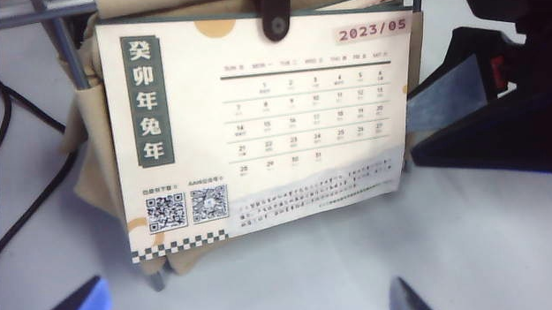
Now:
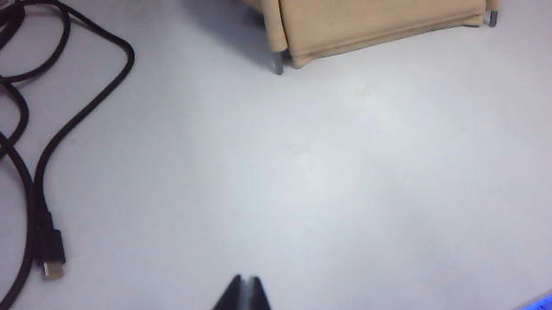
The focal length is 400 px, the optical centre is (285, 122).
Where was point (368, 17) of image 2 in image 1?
hidden
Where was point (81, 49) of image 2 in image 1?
[22, 136]
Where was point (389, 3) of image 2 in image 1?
hidden
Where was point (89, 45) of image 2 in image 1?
[31, 131]
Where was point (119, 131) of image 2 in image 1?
[59, 238]
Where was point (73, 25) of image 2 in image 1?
[15, 105]
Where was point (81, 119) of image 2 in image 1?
[21, 225]
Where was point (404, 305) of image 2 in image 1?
out of view
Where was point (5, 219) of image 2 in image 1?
out of view
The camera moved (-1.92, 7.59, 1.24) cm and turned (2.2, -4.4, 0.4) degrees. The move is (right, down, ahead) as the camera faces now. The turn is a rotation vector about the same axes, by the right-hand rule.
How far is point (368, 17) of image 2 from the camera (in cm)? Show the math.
Match in image 1: hidden, so can't triangulate
Depth by eye: about 28.8 cm
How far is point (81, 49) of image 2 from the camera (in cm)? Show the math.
Match in image 1: (22, 136)
Lens distortion: small
Without the rotation = (22, 136) rotated by (-2.2, 4.4, -0.4) degrees = (64, 152)
Disparity in y = 152 - 49 = 103 px
Pixels from centre = 152 - 122 = 30 px
Depth = (focal length * move down - pixels from centre * move ahead) / disparity = (400 * 7.59 - 30 * 1.24) / 103 = (3036 - 37.2) / 103 = 2998.8 / 103 = 29.1 cm
